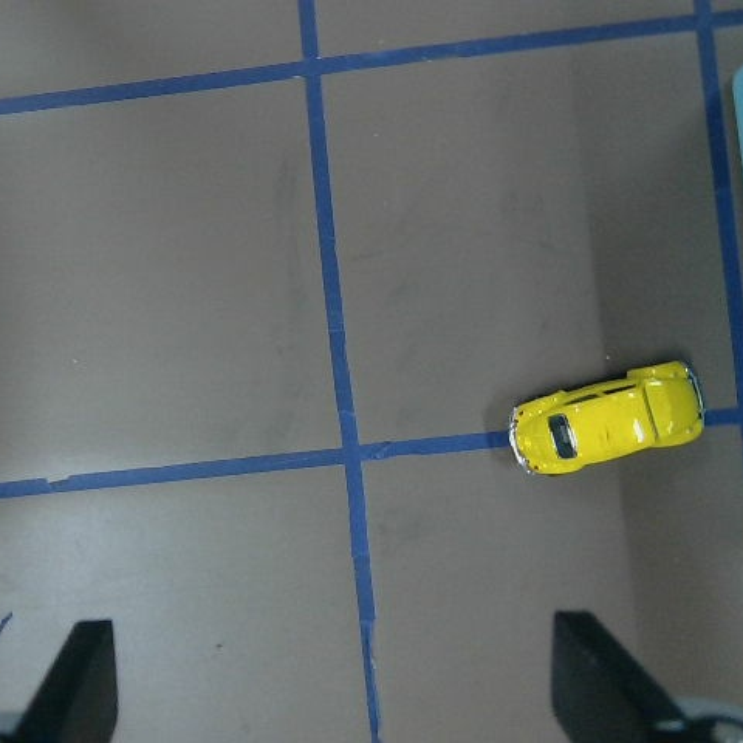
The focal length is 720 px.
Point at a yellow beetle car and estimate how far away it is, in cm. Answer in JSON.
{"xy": [562, 432], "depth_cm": 40.5}
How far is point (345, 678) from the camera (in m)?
0.447
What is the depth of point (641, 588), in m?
0.438
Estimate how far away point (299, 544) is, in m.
0.447
